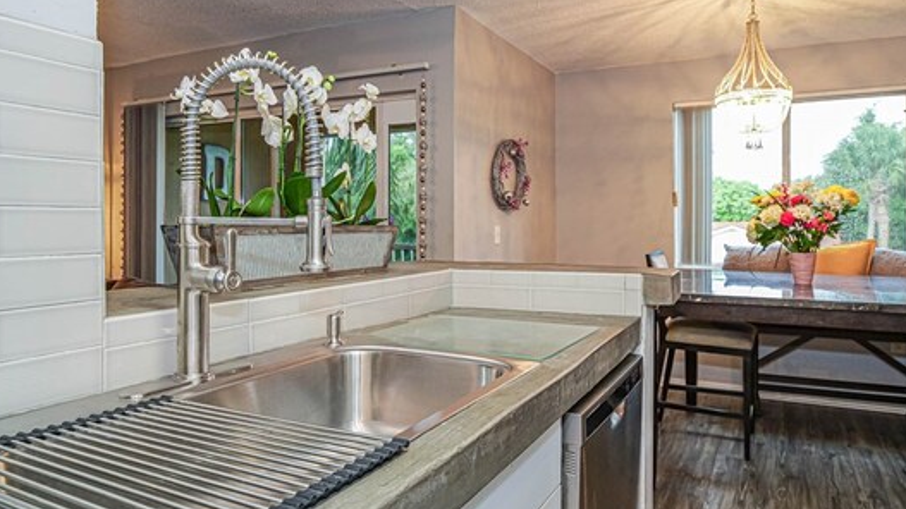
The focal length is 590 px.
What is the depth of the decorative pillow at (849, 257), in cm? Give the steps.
Opposite edges: (815, 256), (873, 256)
True size ≈ 35.9 cm
Size in pixels = 873 - 815 = 58 px
Distance from the camera = focal length × true size / size in pixels = 590 × 35.9 / 58 = 365.2 cm
